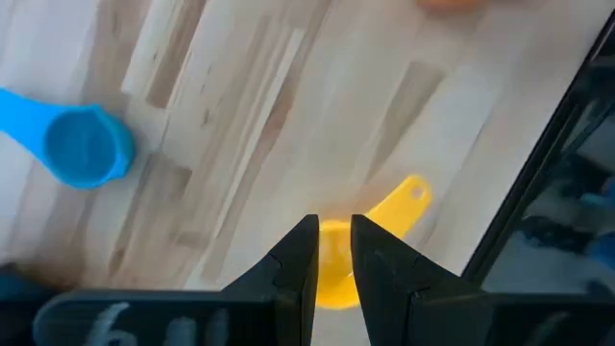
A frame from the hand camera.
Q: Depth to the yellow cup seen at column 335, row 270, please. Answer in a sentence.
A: The distance from the camera to the yellow cup seen at column 335, row 270 is 26.9 centimeters.
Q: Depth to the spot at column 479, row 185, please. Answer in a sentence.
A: The distance from the camera to the spot at column 479, row 185 is 28.2 centimeters.
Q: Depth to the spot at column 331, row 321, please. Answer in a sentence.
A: The distance from the camera to the spot at column 331, row 321 is 30.8 centimeters.
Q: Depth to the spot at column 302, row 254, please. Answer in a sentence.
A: The distance from the camera to the spot at column 302, row 254 is 7.4 centimeters.
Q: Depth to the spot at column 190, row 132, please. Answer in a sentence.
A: The distance from the camera to the spot at column 190, row 132 is 28.3 centimeters.
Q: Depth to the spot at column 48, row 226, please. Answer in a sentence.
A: The distance from the camera to the spot at column 48, row 226 is 30.0 centimeters.
